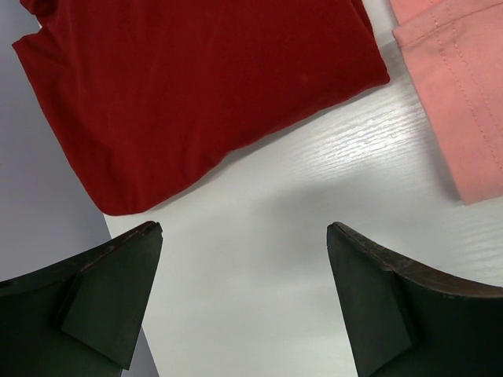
> Is it true that the part of the dark red cloth t-shirt located at <151, 88> is anywhere but the right half of the image?
1: yes
2: no
1
> Splitting the image down the middle, would the right piece hold less or more of the dark red cloth t-shirt located at <151, 88> than the left piece?
1: more
2: less
2
